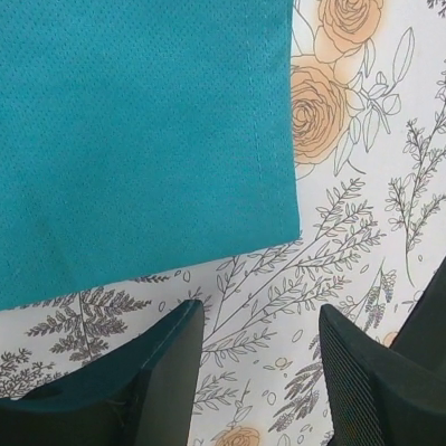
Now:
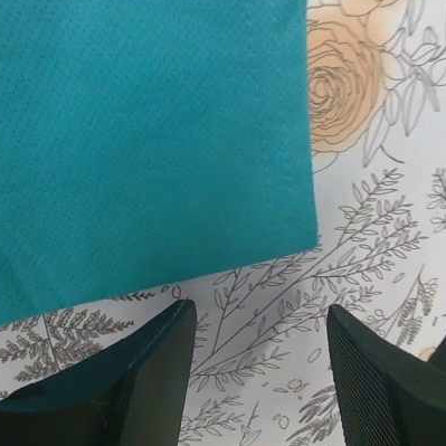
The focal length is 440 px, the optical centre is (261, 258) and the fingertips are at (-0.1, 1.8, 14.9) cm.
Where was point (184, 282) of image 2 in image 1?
[194, 266]
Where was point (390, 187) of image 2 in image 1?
[355, 192]
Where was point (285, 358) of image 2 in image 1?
[273, 337]
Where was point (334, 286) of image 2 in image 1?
[313, 275]
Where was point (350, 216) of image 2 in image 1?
[324, 215]
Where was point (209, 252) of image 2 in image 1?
[214, 241]
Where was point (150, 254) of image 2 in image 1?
[168, 242]
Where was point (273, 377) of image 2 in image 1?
[263, 355]
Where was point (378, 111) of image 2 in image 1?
[344, 133]
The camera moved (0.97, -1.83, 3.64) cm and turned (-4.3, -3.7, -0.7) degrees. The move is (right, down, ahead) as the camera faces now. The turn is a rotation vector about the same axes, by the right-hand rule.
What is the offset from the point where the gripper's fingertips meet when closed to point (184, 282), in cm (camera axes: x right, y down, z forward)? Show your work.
In image 1: (194, 266)
Lens distortion: small
Without the rotation = (194, 266) rotated by (4.3, 3.7, 0.7) degrees = (223, 232)
Disparity in y = 232 − 282 = -50 px
Pixels from centre = 232 − 258 = -26 px
Depth = (focal length × move down − pixels from centre × move ahead) / disparity = (440 × (-1.83) − (-26) × 3.64) / (-50) = (-805.2 − (-94.64)) / (-50) = -710.56 / (-50) = 14.2 cm
Right of the camera = (x − centre x) × depth / focal length = (184 − 261) × 14.2 / 440 = -2.5 cm
Down from the camera = (y − centre y) × depth / focal length = (282 − 258) × 14.2 / 440 = 0.8 cm
From the fingertips = (right, down, depth) − fingertips = (-2.5, 0.8, 14.2) − (-0.1, 1.8, 14.9) = (-2.4, -1.0, -0.7) cm
If I closed now, would that point be between the fingertips? maybe
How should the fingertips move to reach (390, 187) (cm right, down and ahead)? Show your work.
In image 1: (355, 192)
Lens distortion: small
Without the rotation = (355, 192) rotated by (4.3, 3.7, 0.7) degrees = (388, 158)
Disparity in y = 158 − 187 = -29 px
Pixels from centre = 158 − 258 = -100 px
Depth = (focal length × move down − pixels from centre × move ahead) / disparity = (440 × (-1.83) − (-100) × 3.64) / (-29) = (-805.2 − (-364)) / (-29) = -441.2 / (-29) = 15.2 cm
Right of the camera = (x − centre x) × depth / focal length = (390 − 261) × 15.2 / 440 = 4.5 cm
Down from the camera = (y − centre y) × depth / focal length = (187 − 258) × 15.2 / 440 = -2.5 cm
From the fingertips = (right, down, depth) − fingertips = (4.5, -2.5, 15.2) − (-0.1, 1.8, 14.9) = (4.6, -4.3, 0.3) cm
If I closed now, would that point be between the fingertips? no
